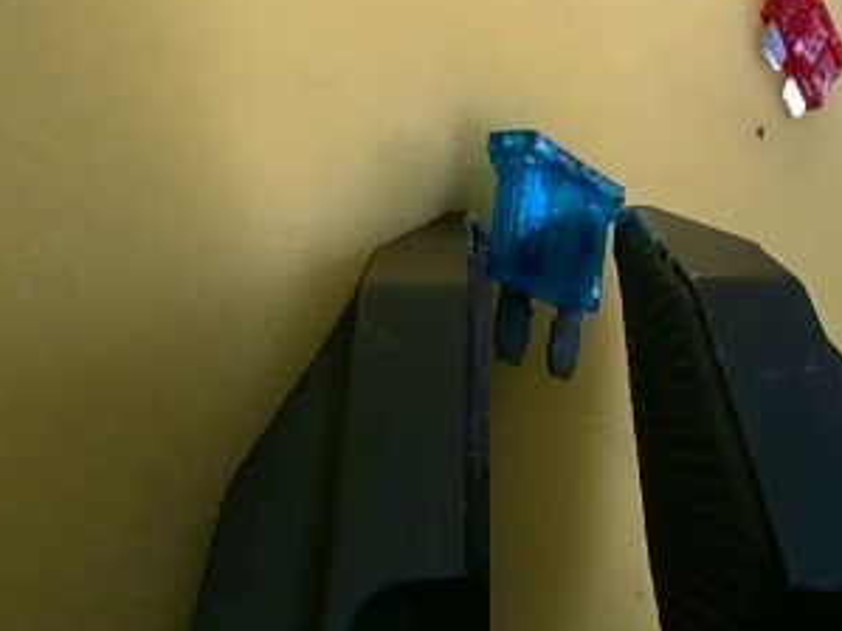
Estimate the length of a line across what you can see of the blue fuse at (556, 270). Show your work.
Physical size ≈ 2.1 cm
Opposite edges: (556, 145), (556, 376)
Size in pixels = 376 - 145 = 231 px
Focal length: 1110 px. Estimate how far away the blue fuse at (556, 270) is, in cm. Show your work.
Depth = focal length · physical size / size in pixels = 1110 · 2.1 / 231 = 10.1 cm
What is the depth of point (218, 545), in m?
0.070
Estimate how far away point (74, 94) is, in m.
0.074
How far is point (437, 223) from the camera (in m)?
0.097
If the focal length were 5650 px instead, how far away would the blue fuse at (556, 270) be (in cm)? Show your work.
Depth = focal length · physical size / size in pixels = 5650 · 2.1 / 231 = 51.4 cm
